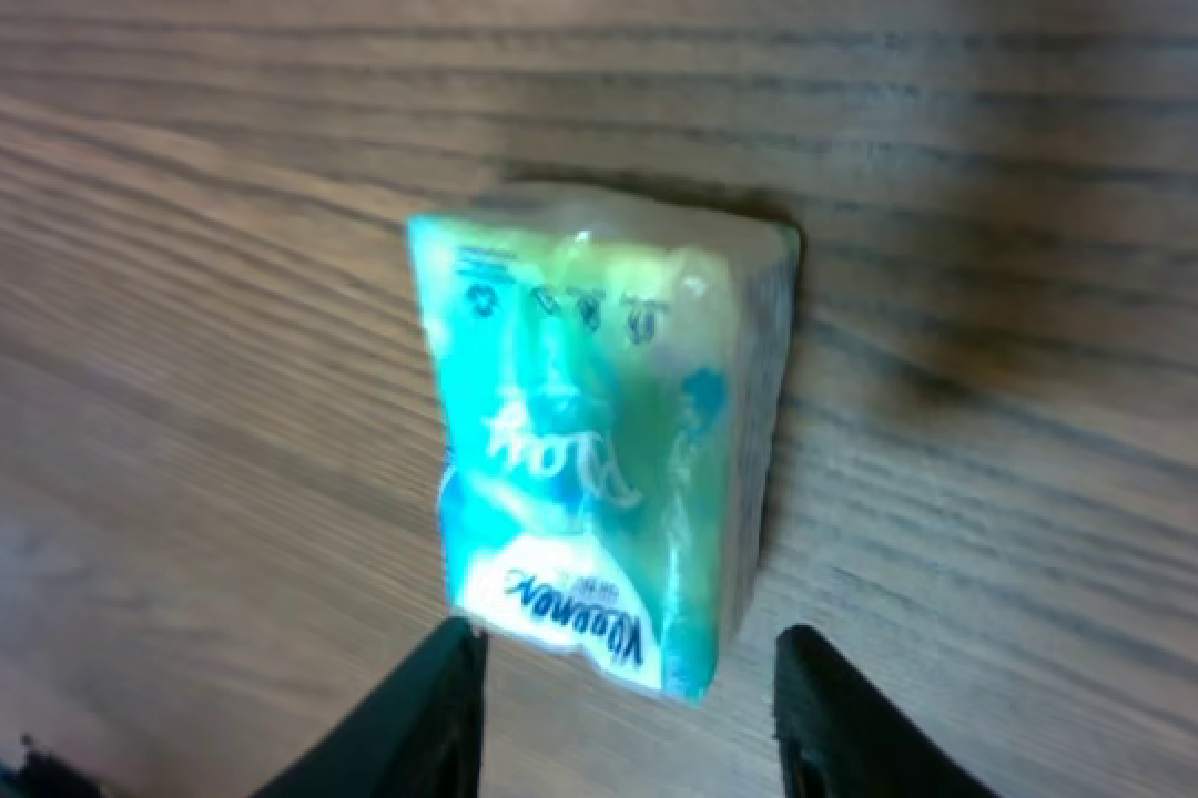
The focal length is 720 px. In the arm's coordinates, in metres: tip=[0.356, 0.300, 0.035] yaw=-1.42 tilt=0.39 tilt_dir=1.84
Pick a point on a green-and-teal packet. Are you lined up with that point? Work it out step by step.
Green-and-teal packet: pixel (606, 298)
Spot straight below the gripper: (661, 632)
Gap right in the image ≈ -0.008 m
Gap up in the image ≈ 0.046 m
Image right, in the arm's axes = (cos(yaw), sin(yaw)) = (cos(-1.42), sin(-1.42)) = (0.150, -0.989)
Image up, in the arm's axes = (-sin(yaw), cos(yaw)) = (0.989, 0.150)
Move = gap right * image right + gap up * image up = -0.008 * (0.150, -0.989) + 0.046 * (0.989, 0.150) = (0.044, 0.015) m
New position = tip + move = (0.356, 0.300) + (0.044, 0.015) = (0.400, 0.315) m
Distance to move = sqrt(0.044^2 + 0.015^2) = 0.046 m
Lined up (within 0.02 m)? 0.046 >= 0.02, so no
